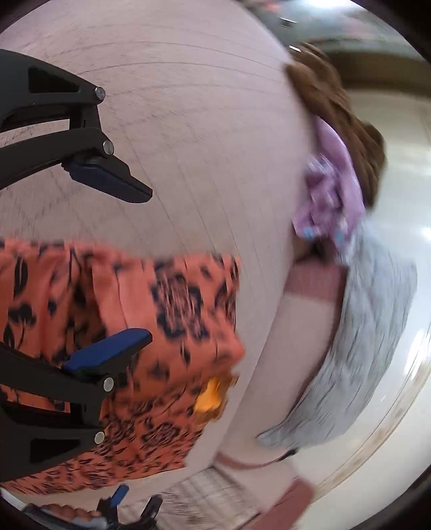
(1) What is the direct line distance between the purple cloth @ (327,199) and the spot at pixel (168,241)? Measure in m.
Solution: 0.384 m
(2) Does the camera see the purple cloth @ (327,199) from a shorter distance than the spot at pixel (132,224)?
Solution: no
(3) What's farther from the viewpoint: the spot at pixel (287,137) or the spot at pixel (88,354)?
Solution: the spot at pixel (287,137)
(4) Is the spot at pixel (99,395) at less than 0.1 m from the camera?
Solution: yes
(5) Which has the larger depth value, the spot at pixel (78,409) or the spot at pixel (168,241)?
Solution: the spot at pixel (168,241)
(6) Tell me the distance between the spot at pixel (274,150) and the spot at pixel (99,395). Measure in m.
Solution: 0.442 m
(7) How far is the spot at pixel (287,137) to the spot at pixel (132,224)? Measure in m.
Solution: 0.410 m
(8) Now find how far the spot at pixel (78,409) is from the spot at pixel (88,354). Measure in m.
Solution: 0.026 m
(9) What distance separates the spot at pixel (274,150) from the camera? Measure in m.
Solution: 0.346 m
